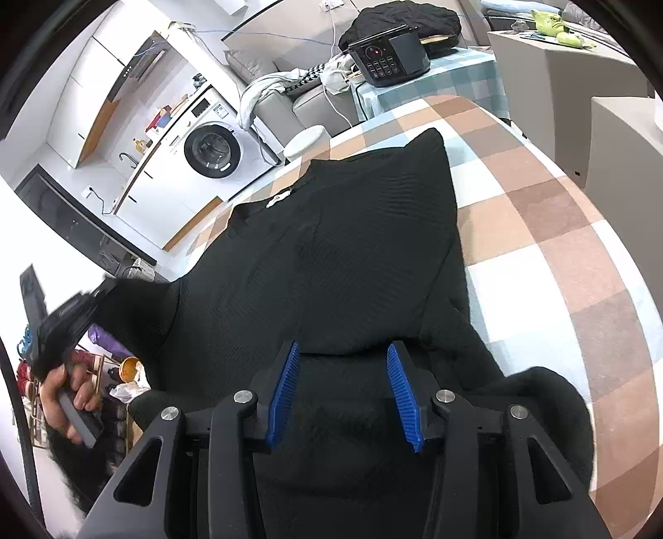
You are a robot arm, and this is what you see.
distance the point at (419, 242) and the checked counter at (551, 257)

Around 11.6 centimeters.

Tell me the distance from the viewpoint to the checked counter at (551, 257).

Around 14.7 centimeters.

What's the length of the vector from the point at (510, 241) to the black sweater at (344, 257)?

Around 15.3 centimeters.

Given the black sweater at (344, 257) and the point at (399, 466), return the one closer to the camera.

The point at (399, 466).

the depth at the point at (204, 354)?

Around 28.5 centimeters.

Can you tell how far the point at (419, 242) is from the camera?

Around 20.6 centimeters.

